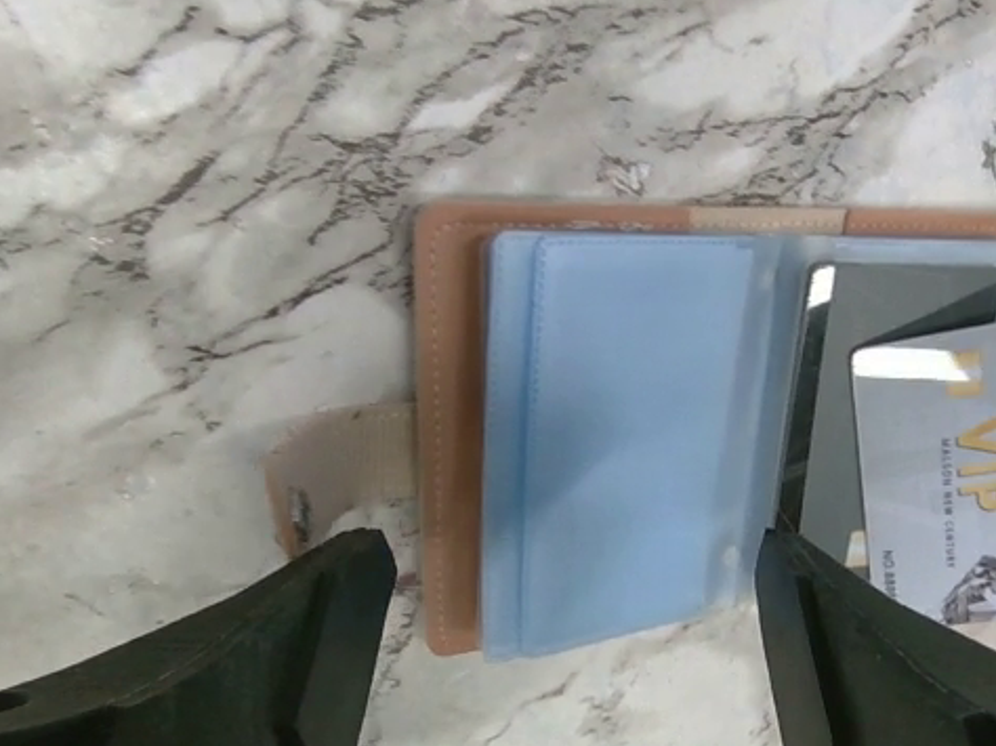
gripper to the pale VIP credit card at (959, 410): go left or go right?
right
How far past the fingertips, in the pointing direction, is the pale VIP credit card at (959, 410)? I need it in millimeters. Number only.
56
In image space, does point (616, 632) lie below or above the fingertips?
below
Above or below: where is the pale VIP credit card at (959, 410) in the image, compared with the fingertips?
above
